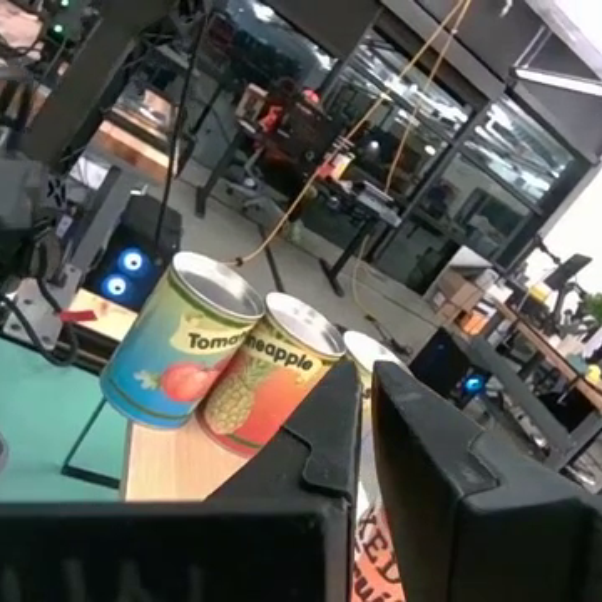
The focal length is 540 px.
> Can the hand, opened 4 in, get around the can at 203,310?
yes
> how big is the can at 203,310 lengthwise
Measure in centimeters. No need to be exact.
12 cm
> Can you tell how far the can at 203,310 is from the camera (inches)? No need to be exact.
13 in
